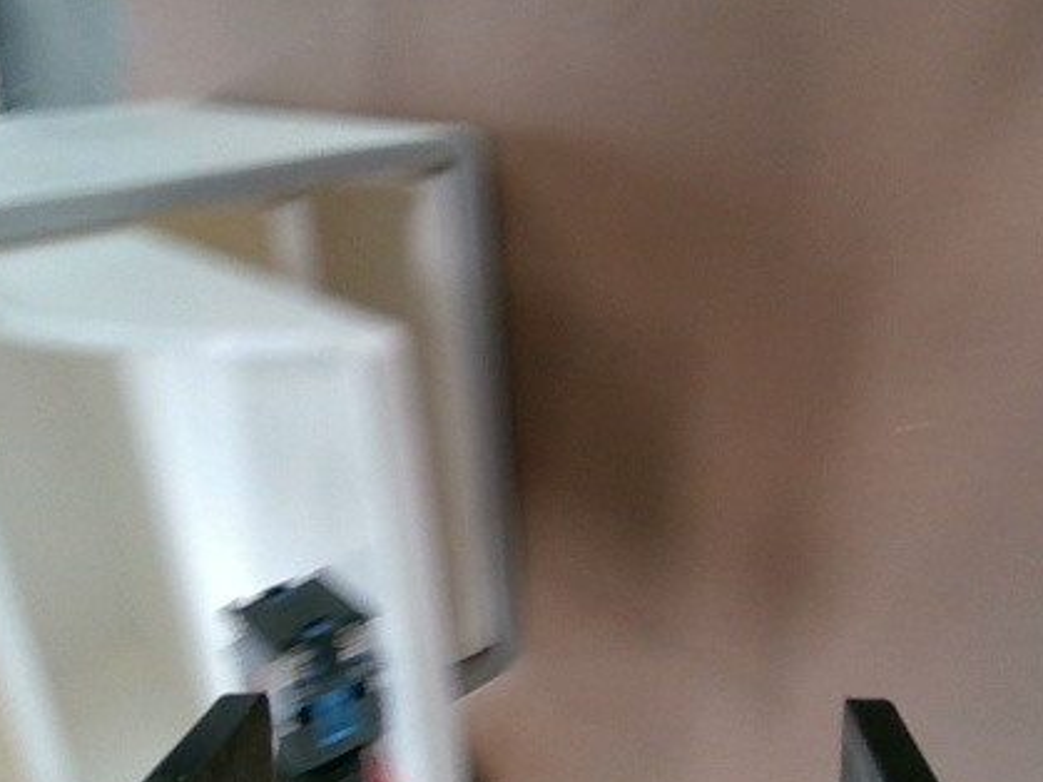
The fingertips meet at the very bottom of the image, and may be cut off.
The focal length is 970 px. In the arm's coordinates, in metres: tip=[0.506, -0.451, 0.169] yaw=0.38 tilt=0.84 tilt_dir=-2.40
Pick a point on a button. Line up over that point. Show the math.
Button: at (312, 713)
Spot straight below the gripper: (1011, 454)
Offset right in the image ≈ -0.108 m
Offset up in the image ≈ -0.056 m
Image right, in the arm's axes = (cos(yaw), sin(yaw)) = (cos(0.38), sin(0.38)) = (0.929, 0.371)
Image up, in the arm's axes = (-sin(yaw), cos(yaw)) = (-0.371, 0.929)
Move = offset right * image right + offset up * image up = -0.108 * (0.929, 0.371) + (-0.056) * (-0.371, 0.929) = (-0.080, -0.092) m
Target = tip + move = (0.506, -0.451) + (-0.080, -0.092) = (0.426, -0.543) m
Distance to move = sqrt((-0.080)^2 + (-0.092)^2) = 0.122 m
Lined up before the move (within 0.02 m)? 0.122 >= 0.02, so no
